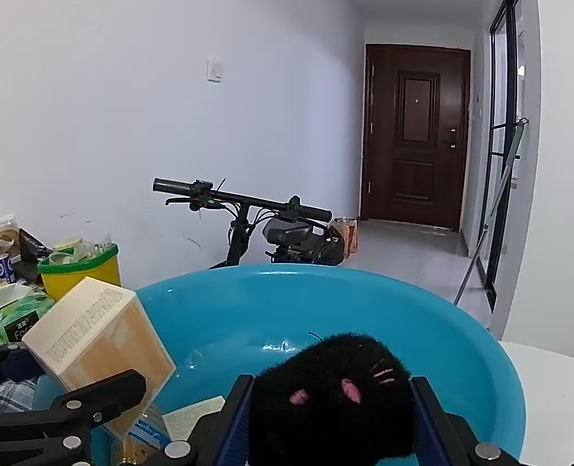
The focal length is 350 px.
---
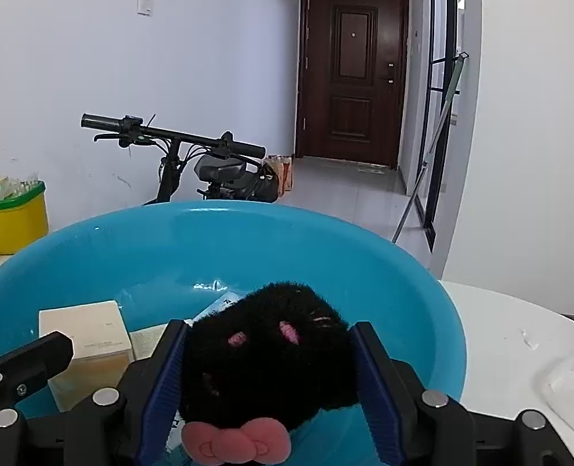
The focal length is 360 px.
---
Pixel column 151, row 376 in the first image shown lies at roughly 0.16m from the camera.
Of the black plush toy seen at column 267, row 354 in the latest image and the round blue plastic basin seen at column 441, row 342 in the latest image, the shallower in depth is the black plush toy.
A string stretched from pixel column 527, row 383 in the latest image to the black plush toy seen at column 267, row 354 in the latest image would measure 0.32m.
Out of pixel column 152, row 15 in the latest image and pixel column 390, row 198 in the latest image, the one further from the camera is pixel column 390, row 198 in the latest image.
